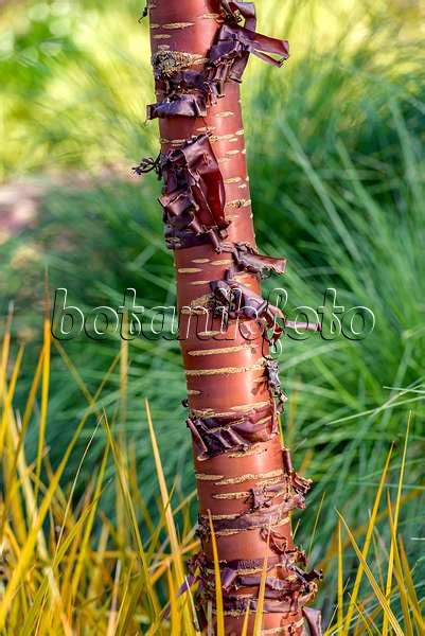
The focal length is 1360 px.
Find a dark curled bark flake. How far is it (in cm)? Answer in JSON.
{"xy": [192, 192], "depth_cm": 103.1}
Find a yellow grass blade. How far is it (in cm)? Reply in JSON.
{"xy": [169, 516], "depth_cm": 115.8}
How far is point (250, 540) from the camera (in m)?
1.077
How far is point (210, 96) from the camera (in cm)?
102.5
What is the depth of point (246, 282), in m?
1.068
